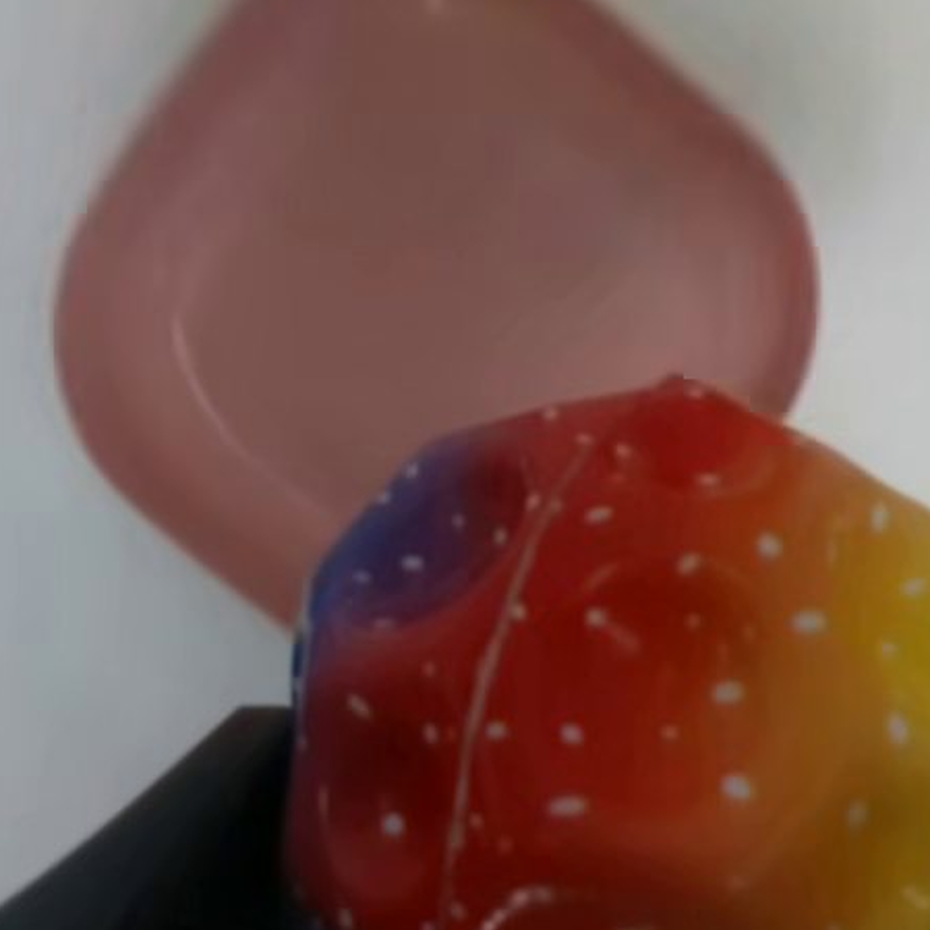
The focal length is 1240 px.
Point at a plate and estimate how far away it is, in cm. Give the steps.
Pixel: (371, 295)
Endpoints: (65, 390), (719, 111)
Span in the image = √((719 - 65)² + (390 - 111)²) = 711 px
Actual span ≈ 13.9 cm
Depth = focal length × actual span / span in the image = 1240 × 13.9 / 711 = 24.2 cm
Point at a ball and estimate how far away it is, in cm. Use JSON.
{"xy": [659, 665], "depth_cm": 8.7}
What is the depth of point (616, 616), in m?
0.09
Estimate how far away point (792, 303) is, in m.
0.23
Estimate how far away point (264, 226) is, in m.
0.24
